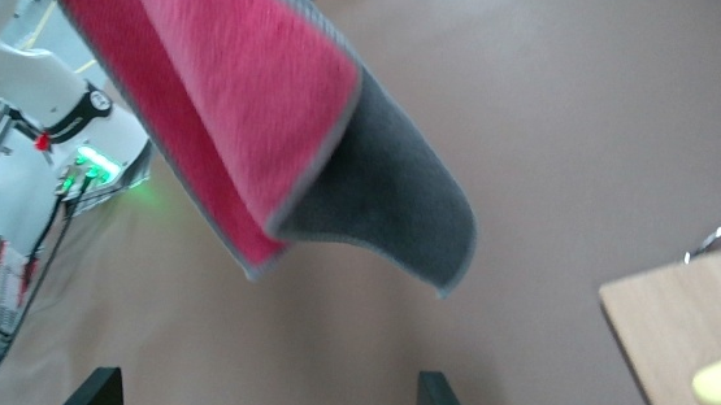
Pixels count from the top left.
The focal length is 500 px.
Operator: Quick one: depth of the towel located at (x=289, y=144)?
Robot: 5.8 inches
Operator: Looking at the wrist camera feed, what's the up/down separation between the towel and the gripper's pointing line?
Robot: up 3.0 inches
Operator: Lateral shift needed to align the end effector with the towel?
Robot: right 0.2 inches
